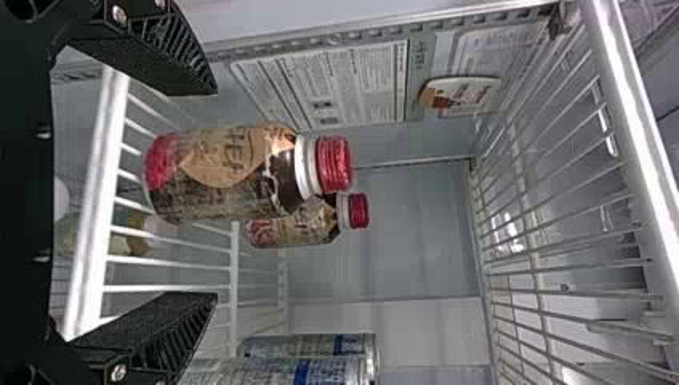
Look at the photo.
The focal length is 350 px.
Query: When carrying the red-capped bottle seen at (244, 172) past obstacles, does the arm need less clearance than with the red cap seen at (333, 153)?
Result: No.
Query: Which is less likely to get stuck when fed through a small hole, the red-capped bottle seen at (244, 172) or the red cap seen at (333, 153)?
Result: The red cap.
